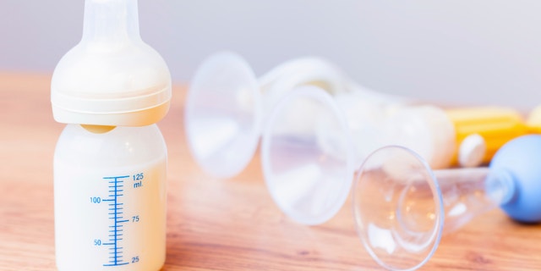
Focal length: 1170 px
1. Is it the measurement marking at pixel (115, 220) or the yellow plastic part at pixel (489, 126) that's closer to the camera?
The measurement marking sits closer.
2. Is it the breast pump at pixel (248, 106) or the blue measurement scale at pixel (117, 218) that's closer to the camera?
The blue measurement scale sits closer.
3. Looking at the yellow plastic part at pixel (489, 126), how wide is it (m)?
Looks like 0.03 m.
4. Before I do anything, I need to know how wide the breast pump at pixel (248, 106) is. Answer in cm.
The breast pump at pixel (248, 106): about 6 cm.
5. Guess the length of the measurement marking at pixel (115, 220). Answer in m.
Around 0.04 m, longest side.
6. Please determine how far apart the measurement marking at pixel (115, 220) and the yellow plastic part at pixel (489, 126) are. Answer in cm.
Around 28 cm.
